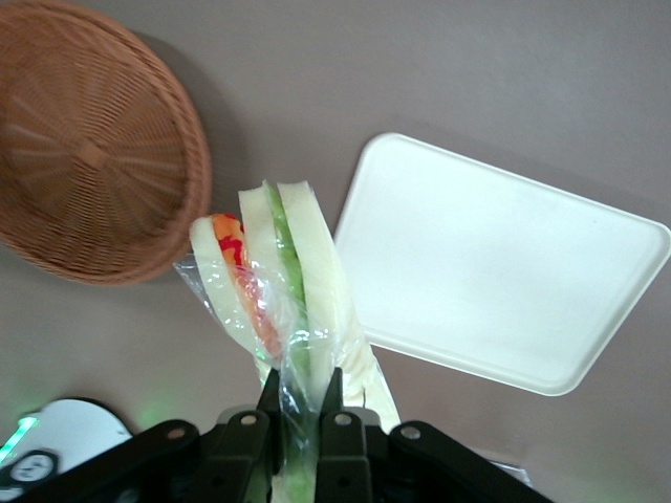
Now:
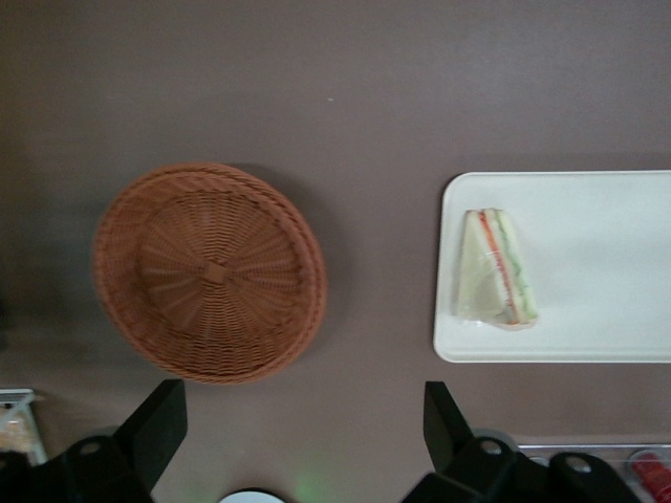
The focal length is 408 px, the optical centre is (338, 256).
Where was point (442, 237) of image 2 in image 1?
[353, 196]
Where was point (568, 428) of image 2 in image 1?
hidden
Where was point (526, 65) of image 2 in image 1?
[496, 34]
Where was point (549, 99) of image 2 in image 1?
[508, 82]
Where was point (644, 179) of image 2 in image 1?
[572, 203]
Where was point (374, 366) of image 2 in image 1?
hidden
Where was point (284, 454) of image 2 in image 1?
[132, 373]
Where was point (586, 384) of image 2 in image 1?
[452, 390]
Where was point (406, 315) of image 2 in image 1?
hidden
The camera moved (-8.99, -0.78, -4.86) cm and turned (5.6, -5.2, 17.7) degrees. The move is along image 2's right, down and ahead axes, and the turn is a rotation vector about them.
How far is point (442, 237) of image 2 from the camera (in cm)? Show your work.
Same point in image 1: (353, 196)
Lens distortion: small
Corrected for the turn = (353, 196) rotated by (-5.6, 5.2, -17.7) degrees = (377, 228)
Parallax in x = 377 − 442 = -65 px
Pixels from centre = 377 − 338 = 39 px
Depth = (focal length × move right − pixels from centre × move ahead) / parallax = (408 × (-8.99) − 39 × (-4.86)) / (-65) = (-3667.92 − (-189.54)) / (-65) = -3478.38 / (-65) = 53.5 cm
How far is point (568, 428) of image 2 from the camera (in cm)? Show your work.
Same point in image 1: hidden, so can't triangulate
Depth ≈ 61.4 cm
